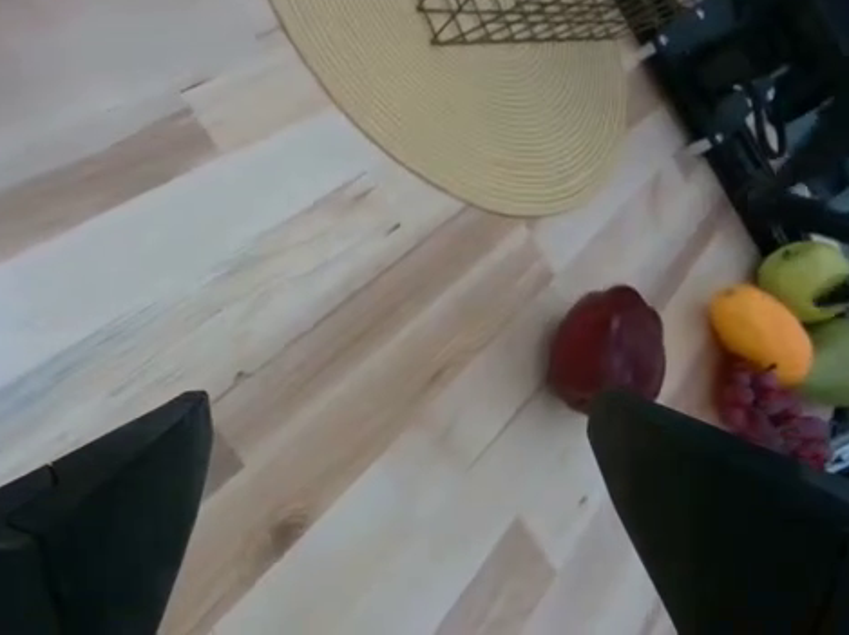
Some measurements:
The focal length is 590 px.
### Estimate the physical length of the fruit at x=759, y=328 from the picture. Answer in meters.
About 0.093 meters

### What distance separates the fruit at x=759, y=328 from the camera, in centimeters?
About 47.4 centimeters

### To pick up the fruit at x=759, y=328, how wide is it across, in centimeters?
About 5.2 centimeters

